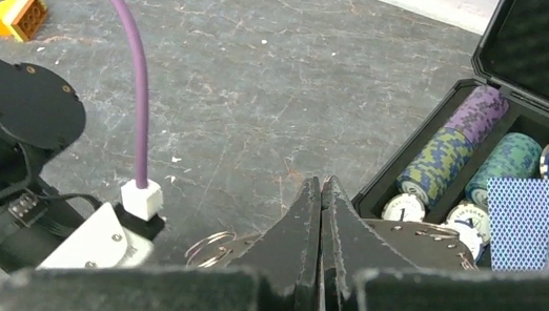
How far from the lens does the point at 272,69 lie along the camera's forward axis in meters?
0.575

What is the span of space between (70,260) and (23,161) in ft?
0.215

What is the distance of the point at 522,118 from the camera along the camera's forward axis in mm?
407

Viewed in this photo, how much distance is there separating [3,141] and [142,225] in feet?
0.294

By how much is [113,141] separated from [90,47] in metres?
0.188

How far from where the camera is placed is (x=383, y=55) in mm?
557

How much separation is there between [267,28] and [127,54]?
19.3cm

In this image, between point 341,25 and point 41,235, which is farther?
point 341,25

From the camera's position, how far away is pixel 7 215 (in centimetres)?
30.3

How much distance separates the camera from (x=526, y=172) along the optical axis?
0.355 m

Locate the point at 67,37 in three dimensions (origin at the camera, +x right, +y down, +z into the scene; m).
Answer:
(-0.294, -0.171, 0.683)

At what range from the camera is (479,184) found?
0.356m

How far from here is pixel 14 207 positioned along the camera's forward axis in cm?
30.1

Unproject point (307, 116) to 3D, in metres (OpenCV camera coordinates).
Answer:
(0.040, -0.046, 0.521)

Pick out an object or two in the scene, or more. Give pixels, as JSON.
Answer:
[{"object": "keyring", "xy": [211, 248]}]

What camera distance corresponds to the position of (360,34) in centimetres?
58.6

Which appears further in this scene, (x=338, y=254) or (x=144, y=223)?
(x=144, y=223)

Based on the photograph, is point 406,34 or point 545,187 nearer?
point 545,187
